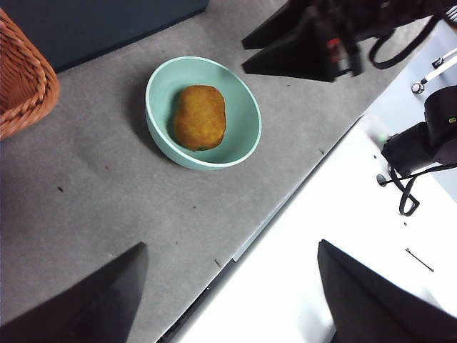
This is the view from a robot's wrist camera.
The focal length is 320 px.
Please give the horizontal and the vertical move that line up the jaws with the teal-green bowl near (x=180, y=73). In metres, please. 0.057 meters to the left, then 0.049 meters up
How far does the hand have to reach forward to get level with the teal-green bowl, in metres? 0.247 meters
